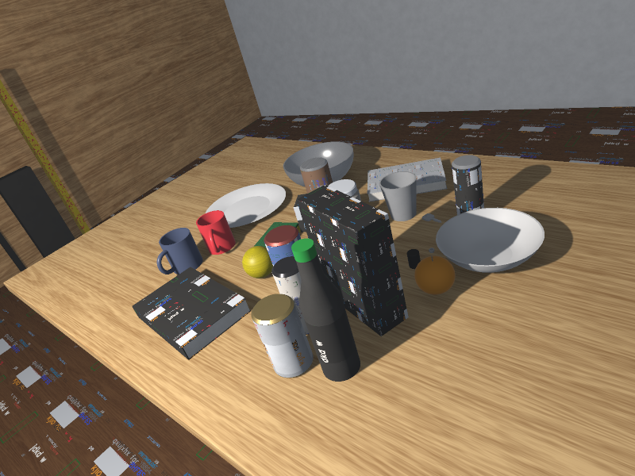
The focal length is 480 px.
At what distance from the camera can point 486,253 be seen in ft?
2.846

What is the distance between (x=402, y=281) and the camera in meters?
0.868

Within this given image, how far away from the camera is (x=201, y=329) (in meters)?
0.845

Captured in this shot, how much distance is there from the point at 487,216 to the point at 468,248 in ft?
0.253

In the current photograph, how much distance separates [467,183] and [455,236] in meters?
0.103

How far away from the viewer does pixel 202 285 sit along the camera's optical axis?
96.0cm

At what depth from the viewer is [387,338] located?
0.761 meters

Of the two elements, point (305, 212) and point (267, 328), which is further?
point (305, 212)

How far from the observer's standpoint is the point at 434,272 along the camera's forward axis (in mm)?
780

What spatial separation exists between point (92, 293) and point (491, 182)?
94.9 cm

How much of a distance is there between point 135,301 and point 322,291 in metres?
0.570

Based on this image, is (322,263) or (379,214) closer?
(379,214)

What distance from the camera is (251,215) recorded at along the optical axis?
1226 mm

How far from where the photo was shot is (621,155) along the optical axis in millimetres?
2447

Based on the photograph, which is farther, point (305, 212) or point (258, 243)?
point (258, 243)

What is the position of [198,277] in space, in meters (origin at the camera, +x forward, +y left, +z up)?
(0.991, 0.247, -0.082)

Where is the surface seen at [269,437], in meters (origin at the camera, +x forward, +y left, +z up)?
(0.662, 0.067, -0.277)
